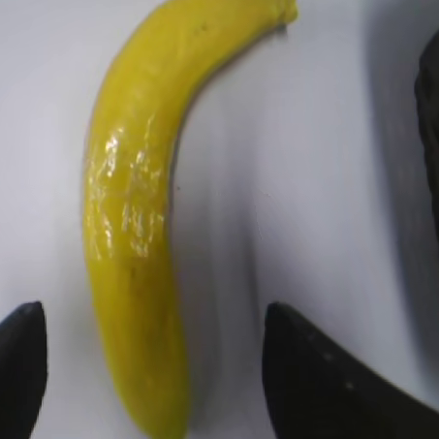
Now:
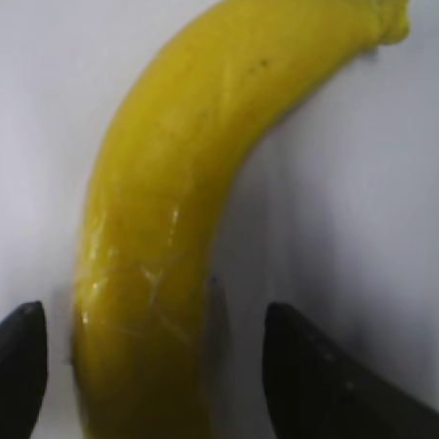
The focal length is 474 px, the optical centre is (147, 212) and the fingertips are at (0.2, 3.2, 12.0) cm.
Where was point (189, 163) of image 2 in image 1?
[158, 96]
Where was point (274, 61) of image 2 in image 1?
[211, 27]
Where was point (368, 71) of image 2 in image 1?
[280, 51]
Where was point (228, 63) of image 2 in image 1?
[182, 26]
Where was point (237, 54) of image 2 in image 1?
[188, 20]
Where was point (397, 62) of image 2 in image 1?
[300, 45]
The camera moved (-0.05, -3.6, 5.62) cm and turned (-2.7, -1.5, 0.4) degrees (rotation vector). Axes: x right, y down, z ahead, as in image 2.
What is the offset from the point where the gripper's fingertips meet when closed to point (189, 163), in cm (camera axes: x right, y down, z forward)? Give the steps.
Same point in image 1: (158, 96)
Lens distortion: small
Without the rotation = (158, 96) rotated by (2.7, 1.5, -0.4) degrees = (170, 72)
Parallax in y = 72 − 163 = -91 px
Pixels from centre = 72 − 212 = -140 px
Depth = (focal length × move down − pixels from centre × move ahead) / parallax = (474 × (-3.6) − (-140) × 5.62) / (-91) = (-1706.4 − (-786.8)) / (-91) = -919.6 / (-91) = 10.1 cm
Right of the camera = (x − centre x) × depth / focal length = (189 − 147) × 10.1 / 474 = 0.9 cm
Down from the camera = (y − centre y) × depth / focal length = (163 − 212) × 10.1 / 474 = -1.0 cm
From the fingertips = (right, down, depth) − fingertips = (0.9, -1.0, 10.1) − (0.2, 3.2, 12.0) = (0.7, -4.2, -1.9) cm
If I closed now, would that point be between the fingertips? no
